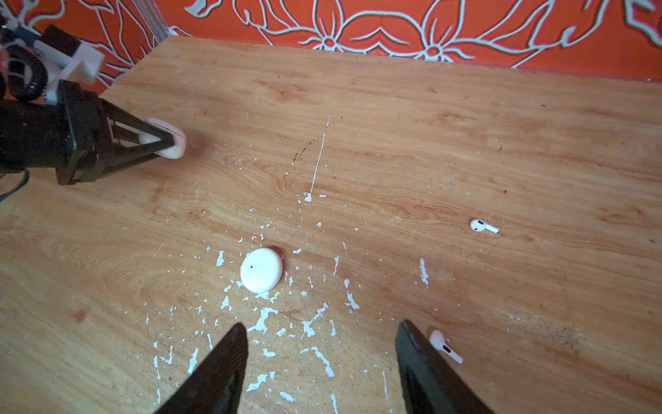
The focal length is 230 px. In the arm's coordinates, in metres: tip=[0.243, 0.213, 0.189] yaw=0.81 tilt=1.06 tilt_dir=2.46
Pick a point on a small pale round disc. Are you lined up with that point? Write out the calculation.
Small pale round disc: at (260, 270)
Where the gripper would land, going straight down: (344, 351)
Offset right in the image ≈ -0.092 m
Offset up in the image ≈ 0.074 m
Image right, in the arm's axes = (cos(yaw), sin(yaw)) = (cos(0.81), sin(0.81)) = (0.689, 0.724)
Image up, in the arm's axes = (-sin(yaw), cos(yaw)) = (-0.724, 0.689)
Move = offset right · image right + offset up · image up = -0.092 · (0.689, 0.724) + 0.074 · (-0.724, 0.689) = (-0.117, -0.016) m
New position = tip + move = (0.243, 0.213) + (-0.117, -0.016) = (0.126, 0.197) m
Length of the move = √((-0.117)² + (-0.016)²) = 0.118 m
Lined up (within 0.02 m)? 0.118 ≥ 0.02, so no
